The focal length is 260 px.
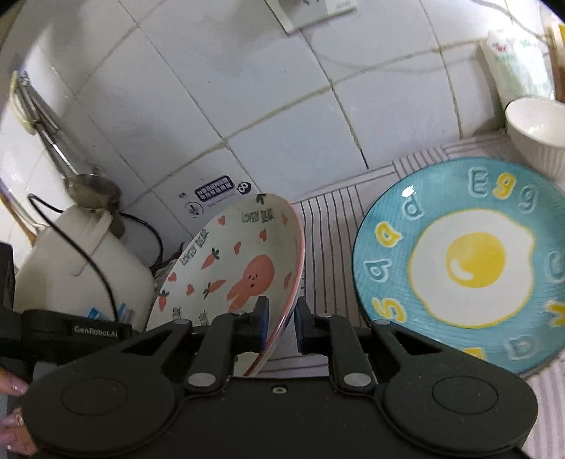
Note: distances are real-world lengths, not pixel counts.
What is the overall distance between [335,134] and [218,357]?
0.311 metres

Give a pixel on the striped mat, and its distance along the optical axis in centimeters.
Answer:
(328, 226), 27.6 centimeters

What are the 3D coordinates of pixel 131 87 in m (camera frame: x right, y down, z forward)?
(-0.205, -0.217, 0.273)

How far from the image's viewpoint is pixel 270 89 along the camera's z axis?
0.278 m

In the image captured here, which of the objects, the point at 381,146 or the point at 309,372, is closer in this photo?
the point at 309,372

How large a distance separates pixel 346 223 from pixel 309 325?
184 mm

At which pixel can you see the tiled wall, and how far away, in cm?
(247, 106), 29.5 cm

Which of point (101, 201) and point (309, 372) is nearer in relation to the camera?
point (309, 372)

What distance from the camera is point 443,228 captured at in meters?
0.192

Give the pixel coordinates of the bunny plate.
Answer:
(233, 279)

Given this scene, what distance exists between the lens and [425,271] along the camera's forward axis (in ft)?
0.589

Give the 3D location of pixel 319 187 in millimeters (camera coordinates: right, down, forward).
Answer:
(55, -81, 363)

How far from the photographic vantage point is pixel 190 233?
1.461 feet

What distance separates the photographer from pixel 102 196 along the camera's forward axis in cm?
33.5

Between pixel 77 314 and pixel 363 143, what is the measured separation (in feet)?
1.420

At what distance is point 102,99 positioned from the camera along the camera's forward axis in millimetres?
280

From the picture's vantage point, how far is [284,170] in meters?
0.354

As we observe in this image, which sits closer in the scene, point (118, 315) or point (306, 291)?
point (306, 291)

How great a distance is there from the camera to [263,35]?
230 mm

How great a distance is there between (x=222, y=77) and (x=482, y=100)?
0.344 metres
